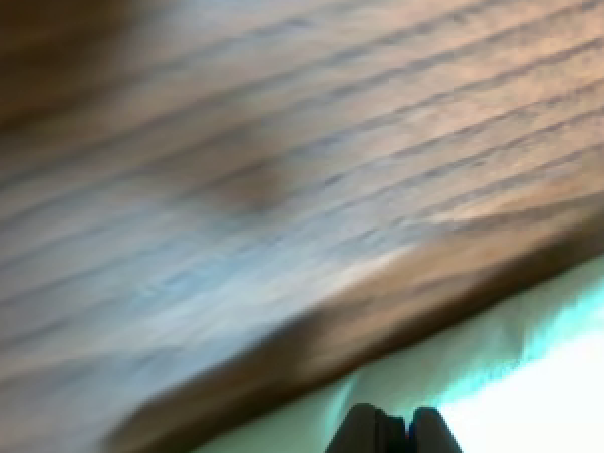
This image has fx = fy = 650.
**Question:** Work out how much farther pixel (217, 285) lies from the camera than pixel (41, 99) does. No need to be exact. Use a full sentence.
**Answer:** Pixel (217, 285) sits deeper in the scene than pixel (41, 99), by 0.02 meters.

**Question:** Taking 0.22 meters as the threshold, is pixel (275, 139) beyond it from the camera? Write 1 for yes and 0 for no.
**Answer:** 0

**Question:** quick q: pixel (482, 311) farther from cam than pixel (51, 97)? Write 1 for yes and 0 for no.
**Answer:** 1

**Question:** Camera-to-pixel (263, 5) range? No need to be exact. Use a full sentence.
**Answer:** The camera is separated from pixel (263, 5) by 0.09 meters.

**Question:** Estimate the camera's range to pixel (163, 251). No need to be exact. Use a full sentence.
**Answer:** The range from the camera to pixel (163, 251) is 0.11 meters.

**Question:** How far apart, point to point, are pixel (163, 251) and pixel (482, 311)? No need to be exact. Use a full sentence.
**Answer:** Pixel (163, 251) and pixel (482, 311) are 0.07 meters apart.

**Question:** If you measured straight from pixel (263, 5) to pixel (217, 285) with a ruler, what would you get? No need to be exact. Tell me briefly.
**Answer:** Straight-line distance, pixel (263, 5) to pixel (217, 285): 0.05 meters.

